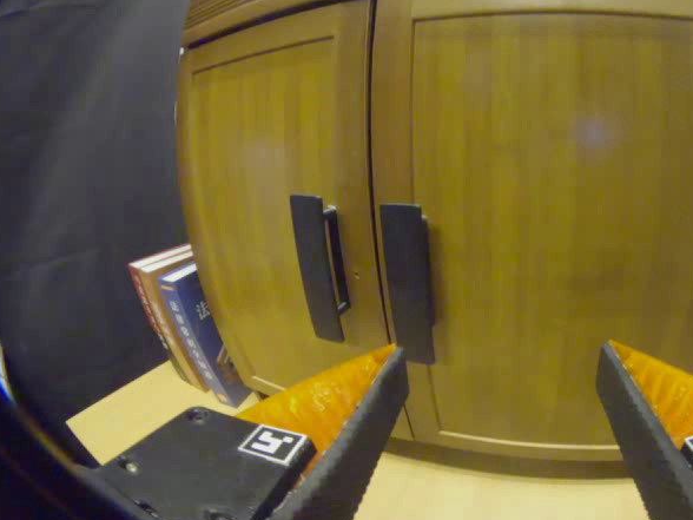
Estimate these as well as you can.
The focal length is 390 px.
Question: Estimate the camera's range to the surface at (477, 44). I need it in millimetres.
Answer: 199

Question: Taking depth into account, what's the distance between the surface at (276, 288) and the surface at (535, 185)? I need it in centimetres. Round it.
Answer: 29

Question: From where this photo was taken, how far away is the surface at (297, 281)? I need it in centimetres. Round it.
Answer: 38

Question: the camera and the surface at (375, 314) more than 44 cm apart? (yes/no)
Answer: no

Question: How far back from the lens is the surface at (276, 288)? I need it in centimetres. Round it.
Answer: 40

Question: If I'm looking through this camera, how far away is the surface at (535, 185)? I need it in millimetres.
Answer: 218

